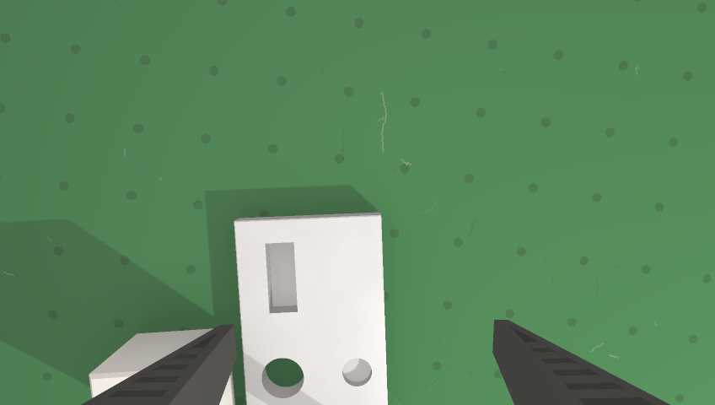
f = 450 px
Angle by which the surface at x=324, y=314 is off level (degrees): 0
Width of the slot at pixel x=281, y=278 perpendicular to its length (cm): 1.4
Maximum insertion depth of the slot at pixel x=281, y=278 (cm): 1.0
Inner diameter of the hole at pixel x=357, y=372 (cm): 1.4
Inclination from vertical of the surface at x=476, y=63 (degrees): 90
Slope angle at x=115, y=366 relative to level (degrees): 90
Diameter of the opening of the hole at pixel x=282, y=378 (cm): 2.1
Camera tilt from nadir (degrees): 6
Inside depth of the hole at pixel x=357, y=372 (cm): 0.5
